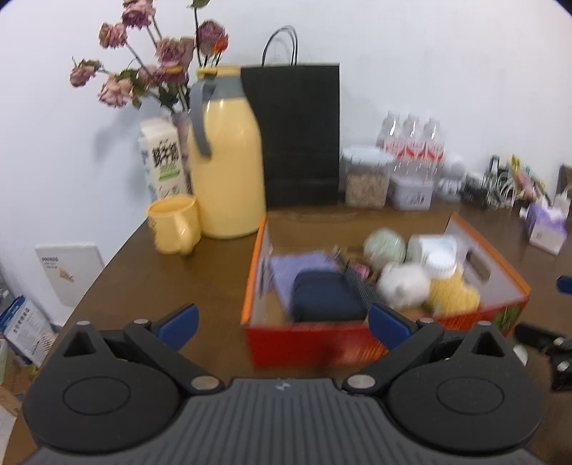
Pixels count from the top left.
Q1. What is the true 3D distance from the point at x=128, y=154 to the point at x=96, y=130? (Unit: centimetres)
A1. 14.7

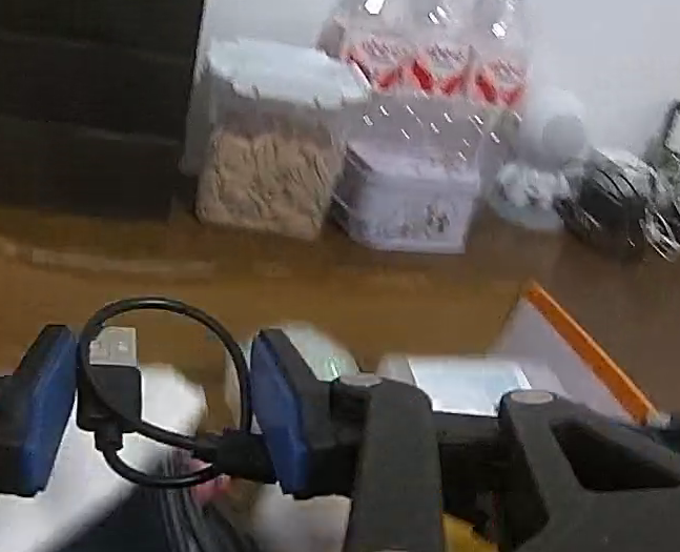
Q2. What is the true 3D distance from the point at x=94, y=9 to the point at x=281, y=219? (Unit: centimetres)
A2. 20.4

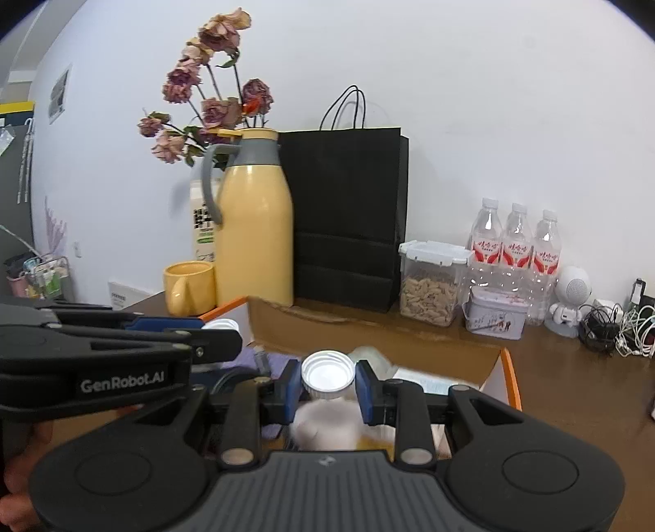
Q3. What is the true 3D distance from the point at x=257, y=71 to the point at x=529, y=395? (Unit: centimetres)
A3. 86.0

